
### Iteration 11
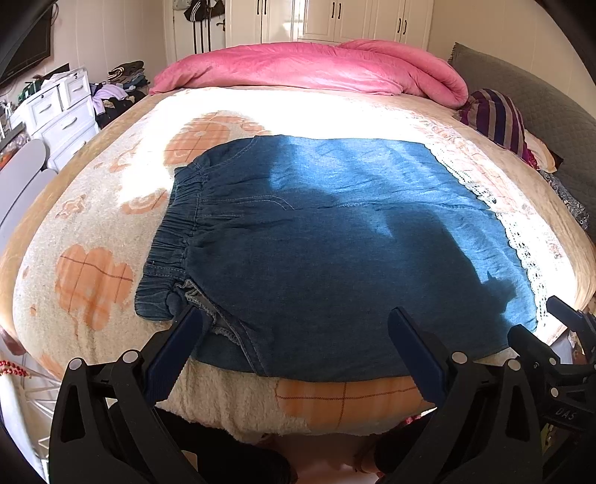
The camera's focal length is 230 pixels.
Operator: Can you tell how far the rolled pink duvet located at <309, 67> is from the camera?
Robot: 65 cm
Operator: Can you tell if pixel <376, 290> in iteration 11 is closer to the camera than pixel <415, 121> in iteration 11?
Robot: yes

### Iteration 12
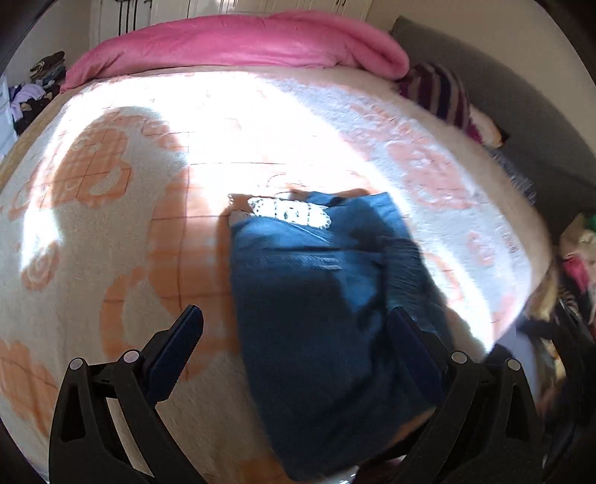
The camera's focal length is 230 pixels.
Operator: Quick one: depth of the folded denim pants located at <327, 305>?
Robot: 14 cm
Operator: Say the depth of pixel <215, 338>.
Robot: 15 cm
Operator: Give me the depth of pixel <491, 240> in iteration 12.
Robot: 30 cm
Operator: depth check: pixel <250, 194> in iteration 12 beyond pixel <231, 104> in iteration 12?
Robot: no

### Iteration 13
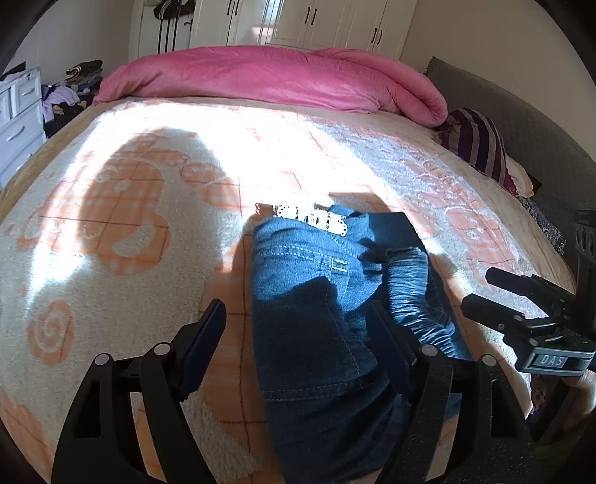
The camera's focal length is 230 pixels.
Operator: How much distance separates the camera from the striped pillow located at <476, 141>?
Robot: 71 cm
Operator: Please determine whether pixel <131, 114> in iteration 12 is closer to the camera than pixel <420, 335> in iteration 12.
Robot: no
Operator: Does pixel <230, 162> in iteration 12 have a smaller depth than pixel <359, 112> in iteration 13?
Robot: yes
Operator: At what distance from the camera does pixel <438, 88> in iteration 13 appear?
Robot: 129 cm
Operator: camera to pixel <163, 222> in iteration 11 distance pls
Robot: 19 cm
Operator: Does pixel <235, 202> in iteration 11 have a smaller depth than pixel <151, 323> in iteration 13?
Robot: no
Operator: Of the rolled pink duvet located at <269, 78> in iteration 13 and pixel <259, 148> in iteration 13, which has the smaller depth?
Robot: pixel <259, 148> in iteration 13
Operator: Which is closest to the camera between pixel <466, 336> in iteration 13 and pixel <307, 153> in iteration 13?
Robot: pixel <466, 336> in iteration 13
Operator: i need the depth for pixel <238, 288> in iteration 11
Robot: 16 cm
